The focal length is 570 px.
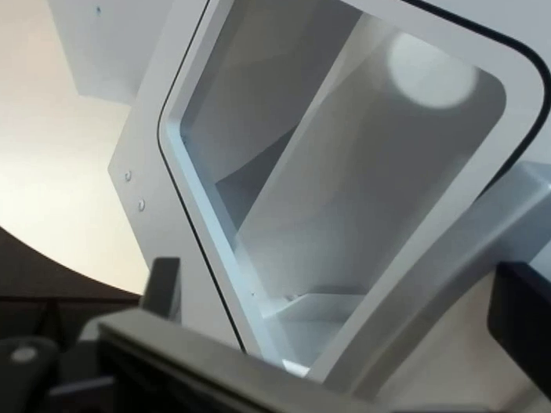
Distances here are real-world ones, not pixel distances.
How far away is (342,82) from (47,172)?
0.297 meters

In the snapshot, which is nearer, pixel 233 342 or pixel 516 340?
pixel 516 340

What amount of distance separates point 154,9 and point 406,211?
231mm

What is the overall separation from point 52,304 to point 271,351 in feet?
4.770

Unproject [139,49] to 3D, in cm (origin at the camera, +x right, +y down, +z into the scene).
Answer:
(-10.3, -11.9, 42.7)

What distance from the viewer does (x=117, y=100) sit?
1.466ft

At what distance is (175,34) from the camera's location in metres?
0.348

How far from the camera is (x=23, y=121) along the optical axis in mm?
423

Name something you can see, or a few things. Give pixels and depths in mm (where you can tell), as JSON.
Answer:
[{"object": "toy oven door", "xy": [515, 102], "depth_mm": 173}, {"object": "oven window", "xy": [319, 148]}, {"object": "grey handle", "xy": [460, 266], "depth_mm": 156}]

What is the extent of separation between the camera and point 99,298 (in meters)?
1.627

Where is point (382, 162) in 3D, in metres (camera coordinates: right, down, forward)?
(0.055, -0.023, 0.304)

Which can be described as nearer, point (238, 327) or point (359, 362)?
point (359, 362)

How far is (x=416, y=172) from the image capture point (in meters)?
0.322

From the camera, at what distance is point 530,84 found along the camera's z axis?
0.559 feet

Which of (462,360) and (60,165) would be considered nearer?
(462,360)

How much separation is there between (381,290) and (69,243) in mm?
383

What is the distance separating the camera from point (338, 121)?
0.273 metres

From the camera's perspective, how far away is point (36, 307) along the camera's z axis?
5.066 ft
